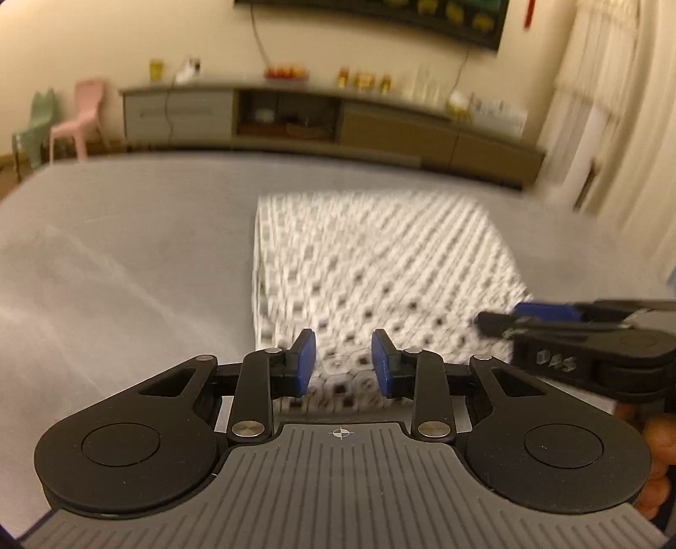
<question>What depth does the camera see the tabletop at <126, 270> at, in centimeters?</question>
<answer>About 21.9 centimeters</answer>
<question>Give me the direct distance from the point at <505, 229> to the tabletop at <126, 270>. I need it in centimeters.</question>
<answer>About 42.1 centimeters</answer>
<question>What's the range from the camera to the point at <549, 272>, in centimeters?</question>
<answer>About 31.2 centimeters</answer>
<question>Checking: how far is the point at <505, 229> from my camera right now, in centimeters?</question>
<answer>About 37.1 centimeters</answer>
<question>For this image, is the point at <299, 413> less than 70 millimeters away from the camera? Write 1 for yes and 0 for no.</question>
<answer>0</answer>
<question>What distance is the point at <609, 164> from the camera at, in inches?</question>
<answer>About 54.0 inches</answer>
